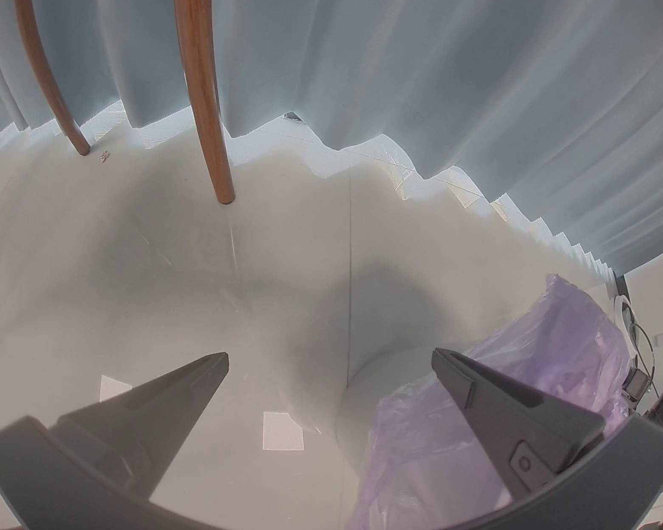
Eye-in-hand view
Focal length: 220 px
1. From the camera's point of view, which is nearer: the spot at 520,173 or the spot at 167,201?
spot at 167,201
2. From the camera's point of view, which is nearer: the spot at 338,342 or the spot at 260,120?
spot at 338,342
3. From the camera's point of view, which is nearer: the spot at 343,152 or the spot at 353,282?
spot at 353,282
